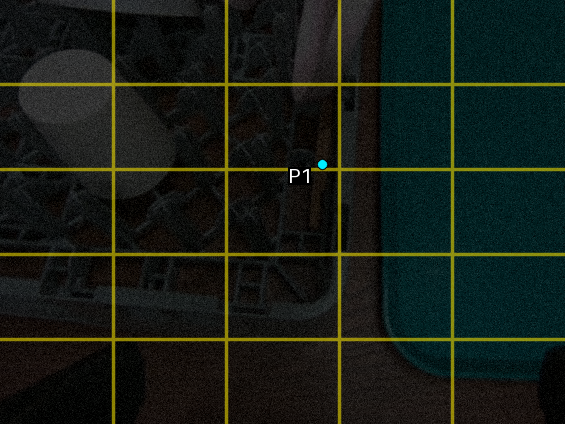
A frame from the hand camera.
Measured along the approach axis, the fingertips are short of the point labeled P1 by 24.8 cm.
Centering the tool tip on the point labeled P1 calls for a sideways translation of 1.8 cm to the left.
